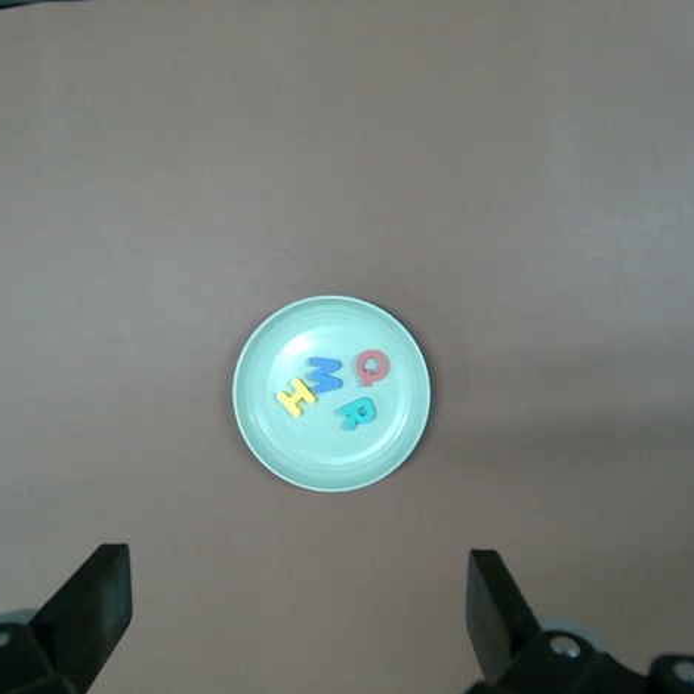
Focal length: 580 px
What distance along the pointing axis separates the jaws from the mint green plate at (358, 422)? Tell me briefly. Answer: About 432 mm.
Determine whether the mint green plate is positioned to the right of the gripper in the frame. Answer: Yep.
